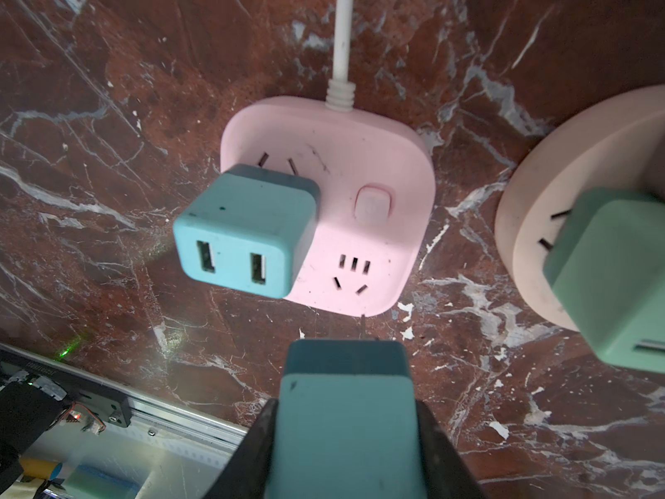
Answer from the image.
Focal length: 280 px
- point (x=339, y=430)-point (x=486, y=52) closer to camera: Point (x=339, y=430).
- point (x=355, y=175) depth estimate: 11.9 cm.
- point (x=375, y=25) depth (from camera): 11.6 cm.
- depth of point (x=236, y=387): 28.9 cm.
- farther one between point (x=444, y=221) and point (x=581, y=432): Point (x=581, y=432).
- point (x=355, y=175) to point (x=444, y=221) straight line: 6.4 cm.
